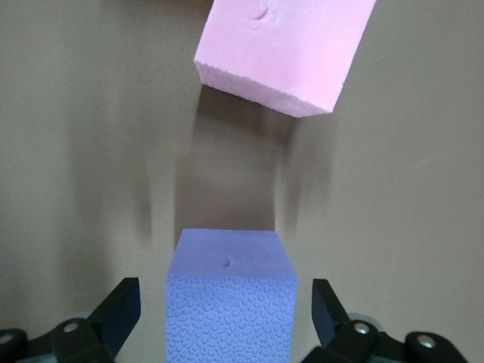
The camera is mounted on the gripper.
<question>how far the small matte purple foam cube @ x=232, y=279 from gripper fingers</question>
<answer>3.7 cm</answer>
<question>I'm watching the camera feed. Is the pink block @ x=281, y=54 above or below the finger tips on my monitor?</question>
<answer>above</answer>
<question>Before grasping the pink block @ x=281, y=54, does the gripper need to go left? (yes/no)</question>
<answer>no</answer>
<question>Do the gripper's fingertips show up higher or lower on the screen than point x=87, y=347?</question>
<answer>higher</answer>
